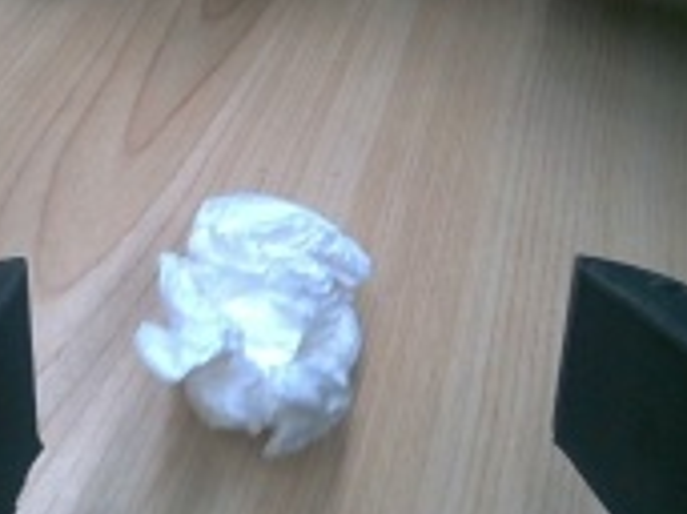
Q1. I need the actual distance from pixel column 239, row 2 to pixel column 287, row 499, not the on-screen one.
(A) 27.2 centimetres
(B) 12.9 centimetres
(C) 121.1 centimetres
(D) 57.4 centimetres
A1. (B) 12.9 centimetres

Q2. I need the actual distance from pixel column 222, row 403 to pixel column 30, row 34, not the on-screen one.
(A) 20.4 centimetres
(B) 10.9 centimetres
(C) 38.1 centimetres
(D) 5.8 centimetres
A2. (B) 10.9 centimetres

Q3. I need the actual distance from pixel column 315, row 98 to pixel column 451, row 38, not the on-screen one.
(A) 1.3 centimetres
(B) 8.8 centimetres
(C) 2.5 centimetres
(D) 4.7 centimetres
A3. (D) 4.7 centimetres

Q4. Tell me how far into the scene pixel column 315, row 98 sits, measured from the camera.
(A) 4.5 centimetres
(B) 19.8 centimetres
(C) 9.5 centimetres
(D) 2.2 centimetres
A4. (B) 19.8 centimetres

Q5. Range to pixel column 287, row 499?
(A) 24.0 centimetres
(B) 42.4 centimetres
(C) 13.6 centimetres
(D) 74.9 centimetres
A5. (C) 13.6 centimetres

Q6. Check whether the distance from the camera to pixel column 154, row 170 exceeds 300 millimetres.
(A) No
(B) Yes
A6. (A) No

